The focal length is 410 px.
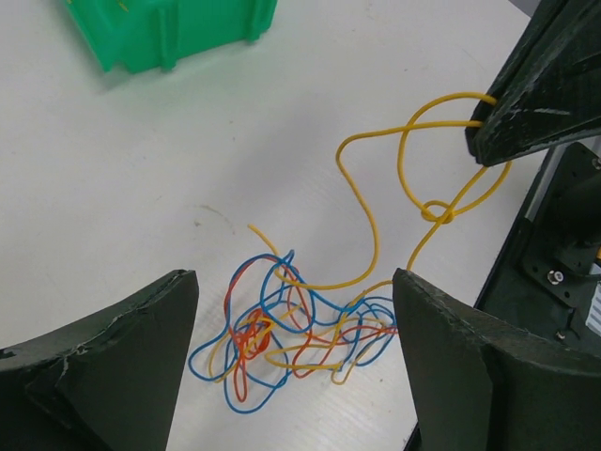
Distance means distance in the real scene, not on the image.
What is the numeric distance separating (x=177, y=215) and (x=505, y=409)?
0.917ft

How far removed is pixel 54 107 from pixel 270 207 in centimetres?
18.6

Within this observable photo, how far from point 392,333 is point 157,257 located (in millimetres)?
193

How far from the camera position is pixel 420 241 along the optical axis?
36.7 cm

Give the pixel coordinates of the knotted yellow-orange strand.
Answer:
(373, 217)

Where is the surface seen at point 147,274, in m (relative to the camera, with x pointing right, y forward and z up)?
(-0.111, 0.293, -0.036)

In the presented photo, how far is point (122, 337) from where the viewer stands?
8.8 centimetres

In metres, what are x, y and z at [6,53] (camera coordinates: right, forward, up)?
(-0.235, 0.320, 0.137)

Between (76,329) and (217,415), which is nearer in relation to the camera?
(76,329)

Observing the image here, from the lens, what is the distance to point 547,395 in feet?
0.189

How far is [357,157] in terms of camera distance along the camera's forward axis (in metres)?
0.378

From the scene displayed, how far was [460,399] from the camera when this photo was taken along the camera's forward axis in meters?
0.088

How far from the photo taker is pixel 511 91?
131 millimetres

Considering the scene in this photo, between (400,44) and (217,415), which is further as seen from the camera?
(400,44)

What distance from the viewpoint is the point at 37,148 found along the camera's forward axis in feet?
0.987

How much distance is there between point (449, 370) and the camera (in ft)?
0.312

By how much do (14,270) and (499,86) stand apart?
0.989ft

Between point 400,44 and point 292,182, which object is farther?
point 400,44
